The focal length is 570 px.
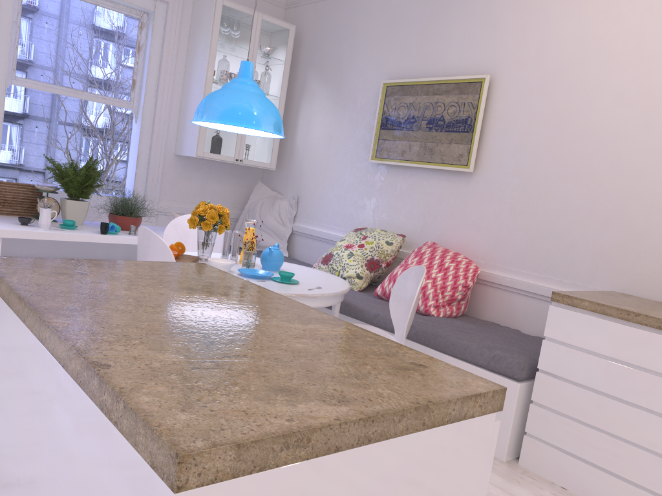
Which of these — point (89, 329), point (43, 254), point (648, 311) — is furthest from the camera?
point (43, 254)

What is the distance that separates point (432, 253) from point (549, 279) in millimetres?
724

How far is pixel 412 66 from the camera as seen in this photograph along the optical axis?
14.0ft

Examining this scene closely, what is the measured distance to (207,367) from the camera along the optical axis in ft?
3.01

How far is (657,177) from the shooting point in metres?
2.96

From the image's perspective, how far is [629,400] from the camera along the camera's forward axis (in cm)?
236

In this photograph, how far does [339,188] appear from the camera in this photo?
4810 millimetres

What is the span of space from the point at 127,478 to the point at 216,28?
452 centimetres

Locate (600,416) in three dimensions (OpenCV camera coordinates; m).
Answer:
(1.15, 0.72, 2.44)

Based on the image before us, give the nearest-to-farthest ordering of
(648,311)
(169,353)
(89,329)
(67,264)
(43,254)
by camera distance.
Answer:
1. (169,353)
2. (89,329)
3. (67,264)
4. (648,311)
5. (43,254)

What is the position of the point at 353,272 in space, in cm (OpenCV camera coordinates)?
(16, 17, 394)

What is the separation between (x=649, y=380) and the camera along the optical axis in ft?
7.56

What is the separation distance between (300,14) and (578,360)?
4.11 m

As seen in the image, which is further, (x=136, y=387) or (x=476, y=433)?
(x=476, y=433)

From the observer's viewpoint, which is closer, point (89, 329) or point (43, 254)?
point (89, 329)

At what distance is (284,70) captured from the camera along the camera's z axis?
5172 millimetres

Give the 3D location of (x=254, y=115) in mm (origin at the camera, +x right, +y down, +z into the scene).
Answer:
(-429, -741, 3214)

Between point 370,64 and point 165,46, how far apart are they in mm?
1742

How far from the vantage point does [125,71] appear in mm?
4801

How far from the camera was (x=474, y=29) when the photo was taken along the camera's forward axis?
386 cm

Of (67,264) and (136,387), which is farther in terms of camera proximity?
(67,264)

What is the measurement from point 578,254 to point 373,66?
2.25m

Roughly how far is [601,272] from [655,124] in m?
0.82
